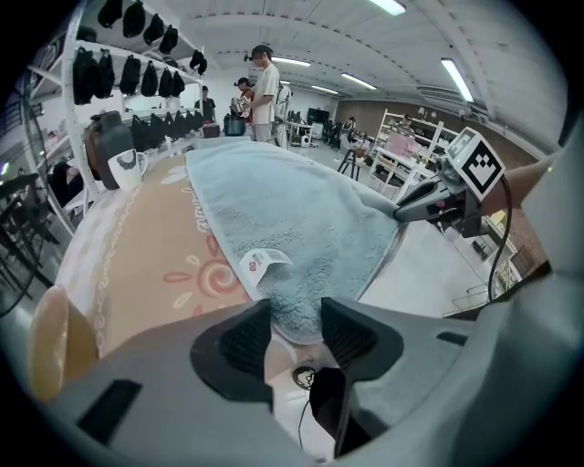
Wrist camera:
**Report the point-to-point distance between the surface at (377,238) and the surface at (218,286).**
206 mm

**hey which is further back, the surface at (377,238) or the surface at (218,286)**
the surface at (377,238)

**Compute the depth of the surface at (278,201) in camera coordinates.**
221 mm

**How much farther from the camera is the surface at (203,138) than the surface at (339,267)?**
1094 mm

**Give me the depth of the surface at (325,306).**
90 mm

